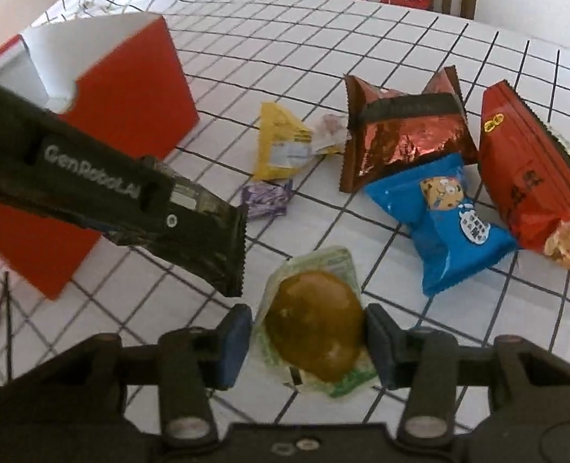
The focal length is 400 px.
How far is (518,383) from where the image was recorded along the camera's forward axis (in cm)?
6.4

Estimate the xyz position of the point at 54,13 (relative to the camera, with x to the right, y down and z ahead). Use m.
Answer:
(-0.442, -0.403, 0.586)

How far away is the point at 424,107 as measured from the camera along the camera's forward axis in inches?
9.17

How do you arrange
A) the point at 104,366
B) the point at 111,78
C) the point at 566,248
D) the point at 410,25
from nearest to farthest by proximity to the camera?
the point at 104,366 < the point at 566,248 < the point at 111,78 < the point at 410,25

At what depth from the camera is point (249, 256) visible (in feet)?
0.81

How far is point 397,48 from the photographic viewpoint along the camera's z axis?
37.1 cm

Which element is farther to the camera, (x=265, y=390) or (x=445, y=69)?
(x=445, y=69)

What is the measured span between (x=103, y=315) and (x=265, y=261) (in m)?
0.11

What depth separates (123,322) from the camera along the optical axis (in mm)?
233

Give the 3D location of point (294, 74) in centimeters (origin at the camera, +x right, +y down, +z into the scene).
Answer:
(0.8, -15.0, 36.6)

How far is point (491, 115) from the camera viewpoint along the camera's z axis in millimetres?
207

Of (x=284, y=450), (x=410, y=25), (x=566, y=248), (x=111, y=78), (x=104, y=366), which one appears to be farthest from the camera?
(x=410, y=25)

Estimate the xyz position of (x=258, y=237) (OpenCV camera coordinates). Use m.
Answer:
(-0.017, 0.004, 0.255)

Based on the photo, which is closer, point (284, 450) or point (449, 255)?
point (284, 450)

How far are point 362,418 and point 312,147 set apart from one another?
0.564 feet

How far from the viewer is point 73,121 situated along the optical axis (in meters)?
0.23

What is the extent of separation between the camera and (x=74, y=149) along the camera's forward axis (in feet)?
0.28

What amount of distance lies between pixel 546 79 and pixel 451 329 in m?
0.28

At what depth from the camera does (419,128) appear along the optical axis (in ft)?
0.78

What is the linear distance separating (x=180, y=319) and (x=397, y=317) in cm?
12.4

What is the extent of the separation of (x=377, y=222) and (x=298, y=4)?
1.235 feet

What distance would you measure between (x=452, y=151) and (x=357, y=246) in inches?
3.39

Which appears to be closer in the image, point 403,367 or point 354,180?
point 403,367
